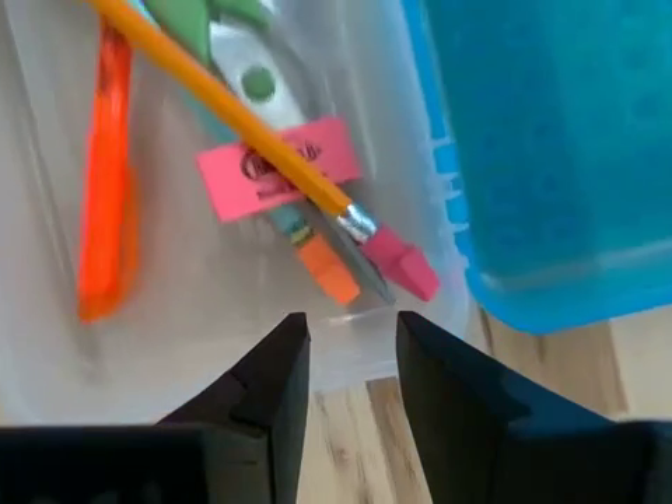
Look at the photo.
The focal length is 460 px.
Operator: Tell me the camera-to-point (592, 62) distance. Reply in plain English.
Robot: Measured from the camera, point (592, 62) is 16 cm away.
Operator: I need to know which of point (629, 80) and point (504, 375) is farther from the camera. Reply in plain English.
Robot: When point (629, 80) and point (504, 375) are compared by camera distance, the farther is point (629, 80).
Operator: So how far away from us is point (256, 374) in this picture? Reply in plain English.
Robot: In this image, the depth of point (256, 374) is roughly 7 cm.
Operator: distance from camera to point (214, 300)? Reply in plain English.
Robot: The camera is separated from point (214, 300) by 15 cm.
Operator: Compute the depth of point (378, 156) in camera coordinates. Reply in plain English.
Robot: In camera coordinates, point (378, 156) has a depth of 15 cm.
